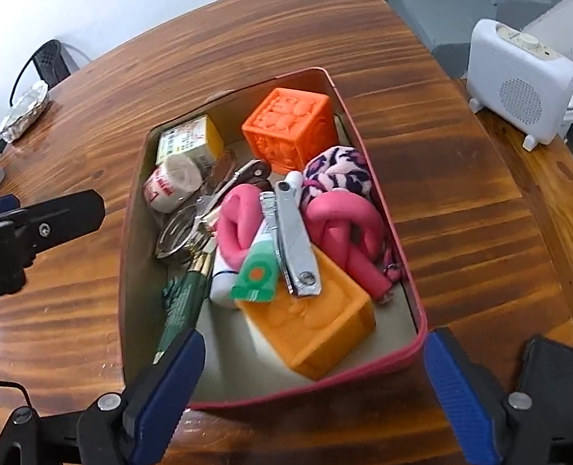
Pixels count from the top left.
1. If I'm looking through this camera, how far away is the orange block @ (x=315, y=324) (millimeters)? Return JSON.
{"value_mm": 162}
2. Depth ordering question: the white heater @ (x=522, y=87) in front of the red-rimmed tin @ (x=247, y=371) relative to the camera? Return JSON.
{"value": false}
3. Work out how far the nail clipper @ (x=296, y=247) is from the camera's viewpoint. In millimeters, please. Return JSON.
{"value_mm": 173}
4. The orange cube @ (x=291, y=128) is further than the pink knotted toy @ (x=348, y=225) by how much (millimeters)? Return JSON.
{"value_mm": 50}
5. Is point (x=329, y=90) farther from the camera than point (x=442, y=299), or is it the other way around? Return JSON.
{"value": "point (x=329, y=90)"}
6. closer one? point (x=112, y=432) / point (x=273, y=134)
Return JSON.
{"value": "point (x=112, y=432)"}
